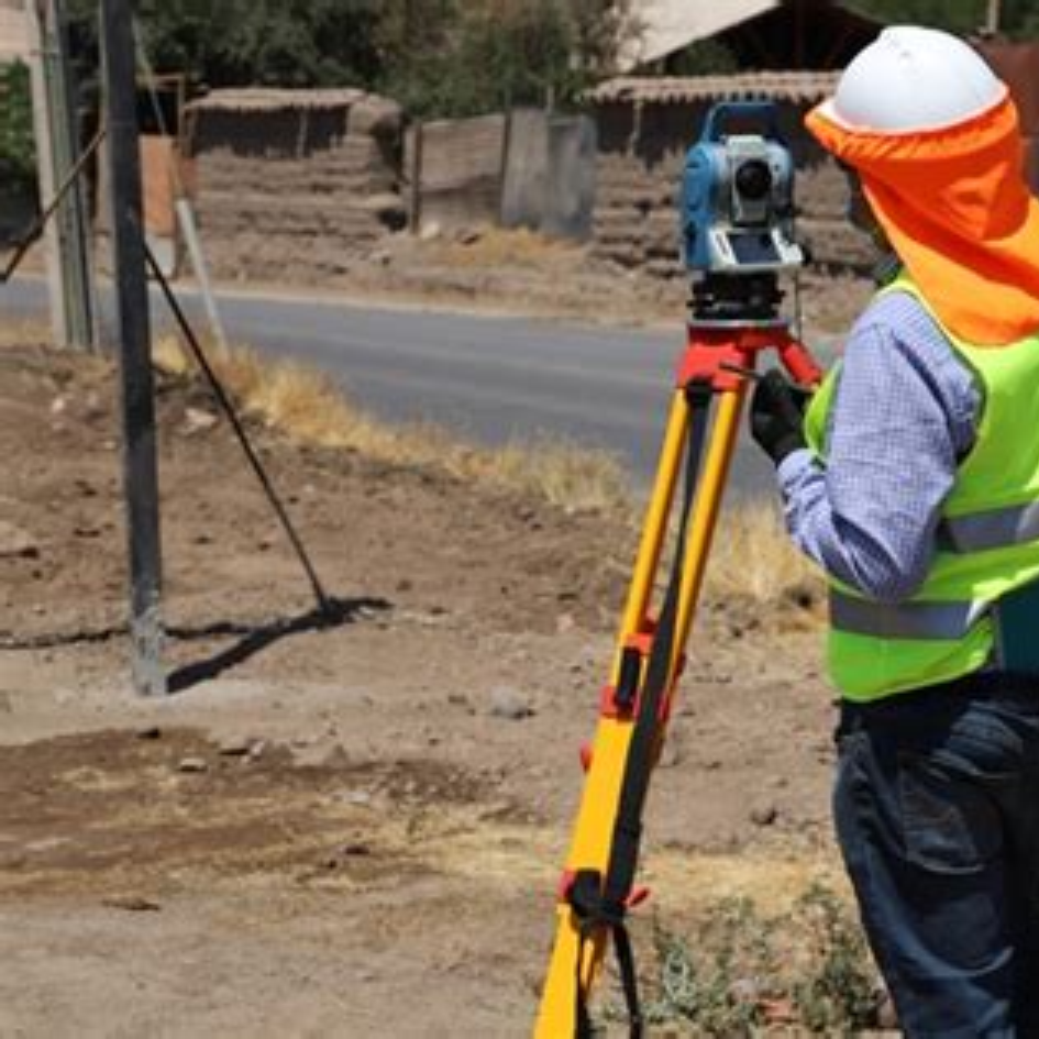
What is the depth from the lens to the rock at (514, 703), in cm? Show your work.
Opposite edges: (487, 702), (536, 710)
True span across the view ≈ 13.7 cm
Apparent span = √((536 - 487)² + (710 - 702)²) = 50 px
Focal length ≈ 4190 px
Distance = focal length · true span / apparent span = 4190 · 13.7 / 50 = 1148.1 cm
